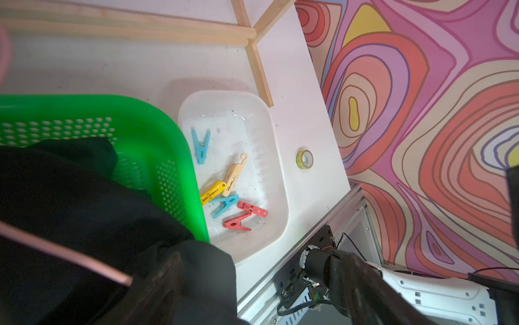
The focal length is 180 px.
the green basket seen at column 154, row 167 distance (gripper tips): 22.9 cm
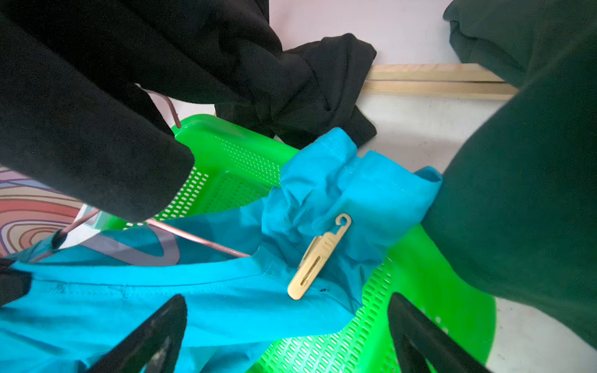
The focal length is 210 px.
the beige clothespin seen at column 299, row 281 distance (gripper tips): 7.3 cm
